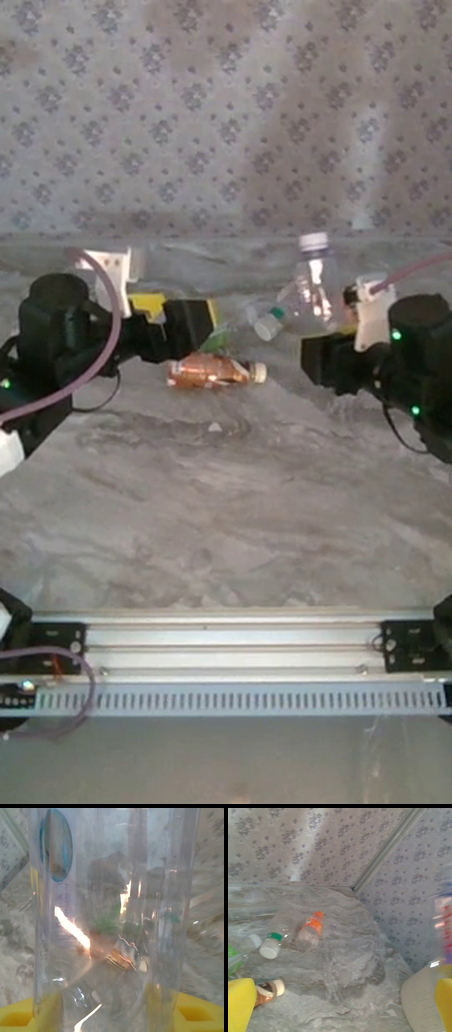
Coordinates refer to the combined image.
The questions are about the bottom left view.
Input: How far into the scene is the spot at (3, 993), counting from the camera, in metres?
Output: 0.446 m.
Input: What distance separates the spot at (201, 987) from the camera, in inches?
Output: 14.2 in.
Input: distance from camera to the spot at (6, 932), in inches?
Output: 22.4 in.
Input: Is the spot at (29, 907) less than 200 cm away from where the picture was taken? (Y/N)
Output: Y.
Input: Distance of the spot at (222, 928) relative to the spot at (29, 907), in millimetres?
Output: 534 mm.
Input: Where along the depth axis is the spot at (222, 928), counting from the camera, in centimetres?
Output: 36.5 cm.
